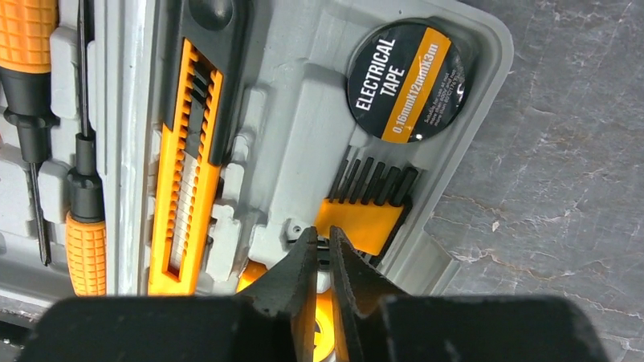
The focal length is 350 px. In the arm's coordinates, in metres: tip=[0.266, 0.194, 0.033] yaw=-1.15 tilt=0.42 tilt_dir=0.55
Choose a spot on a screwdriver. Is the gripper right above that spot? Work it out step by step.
Screwdriver: pixel (22, 24)
Going straight down, the gripper lands at: (327, 204)
Offset right in the image ≈ -0.103 m
Offset up in the image ≈ 0.082 m
Image right, in the arm's axes = (cos(yaw), sin(yaw)) = (cos(-1.15), sin(-1.15)) = (0.408, -0.913)
Image up, in the arm's axes = (-sin(yaw), cos(yaw)) = (0.913, 0.408)
Move = offset right × image right + offset up × image up = -0.103 × (0.408, -0.913) + 0.082 × (0.913, 0.408) = (0.033, 0.127) m
Goal = tip + move = (0.266, 0.194) + (0.033, 0.127) = (0.299, 0.321) m
Distance to move = √(0.033² + 0.127²) = 0.131 m
Lined up (within 0.02 m)? 0.131 ≥ 0.02, so no
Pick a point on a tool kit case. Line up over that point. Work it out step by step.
Tool kit case: pixel (251, 152)
Going straight down, the gripper lands at: (327, 204)
Offset right in the image ≈ -0.032 m
Offset up in the image ≈ 0.032 m
Image right, in the arm's axes = (cos(yaw), sin(yaw)) = (cos(-1.15), sin(-1.15)) = (0.408, -0.913)
Image up, in the arm's axes = (-sin(yaw), cos(yaw)) = (0.913, 0.408)
Move = offset right × image right + offset up × image up = -0.032 × (0.408, -0.913) + 0.032 × (0.913, 0.408) = (0.016, 0.042) m
Goal = tip + move = (0.266, 0.194) + (0.016, 0.042) = (0.282, 0.236) m
Distance to move = √(0.016² + 0.042²) = 0.045 m
Already lined up (within 0.02 m)? 0.045 ≥ 0.02, so no
